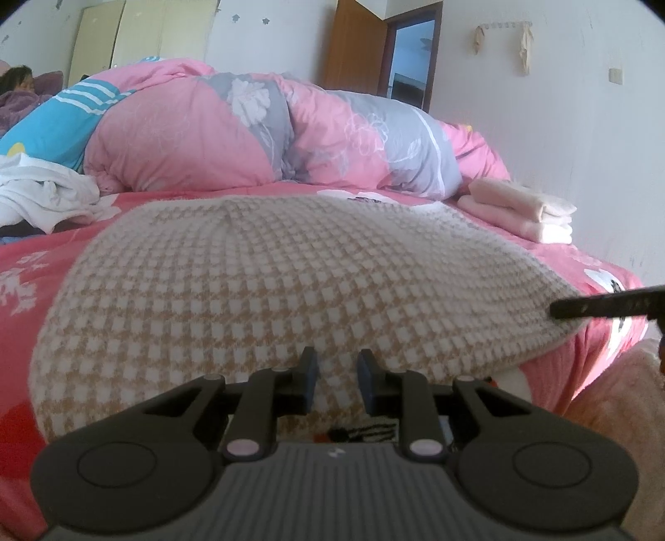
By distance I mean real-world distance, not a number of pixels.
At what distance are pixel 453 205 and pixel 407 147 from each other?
9.78 inches

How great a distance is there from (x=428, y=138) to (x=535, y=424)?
0.817 m

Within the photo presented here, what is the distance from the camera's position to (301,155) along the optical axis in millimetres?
683

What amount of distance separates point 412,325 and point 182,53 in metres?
2.445

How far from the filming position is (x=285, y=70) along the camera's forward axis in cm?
223.5

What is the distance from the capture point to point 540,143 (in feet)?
4.382

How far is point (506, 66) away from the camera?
1.363 m

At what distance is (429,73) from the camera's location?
6.456ft

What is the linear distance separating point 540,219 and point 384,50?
2763 mm

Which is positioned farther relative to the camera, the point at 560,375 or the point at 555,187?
the point at 555,187

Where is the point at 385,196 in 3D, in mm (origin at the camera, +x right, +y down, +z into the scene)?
(131, -230, 771)

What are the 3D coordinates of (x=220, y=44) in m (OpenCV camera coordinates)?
(-0.950, -1.994, 1.859)

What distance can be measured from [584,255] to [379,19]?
9.466 ft

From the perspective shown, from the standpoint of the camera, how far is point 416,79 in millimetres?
2292

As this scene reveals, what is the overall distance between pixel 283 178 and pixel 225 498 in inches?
29.80

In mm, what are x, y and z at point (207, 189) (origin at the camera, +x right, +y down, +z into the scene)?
(-252, -190, 557)

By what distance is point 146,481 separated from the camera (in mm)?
43

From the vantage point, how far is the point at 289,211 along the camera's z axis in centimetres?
29.5

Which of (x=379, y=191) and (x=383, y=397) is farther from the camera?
(x=379, y=191)

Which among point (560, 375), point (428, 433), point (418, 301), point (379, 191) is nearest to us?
point (428, 433)

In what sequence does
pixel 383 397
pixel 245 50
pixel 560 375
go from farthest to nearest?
pixel 245 50 > pixel 560 375 > pixel 383 397

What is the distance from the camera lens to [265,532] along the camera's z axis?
1.48 inches

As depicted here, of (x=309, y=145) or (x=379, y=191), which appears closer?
(x=309, y=145)
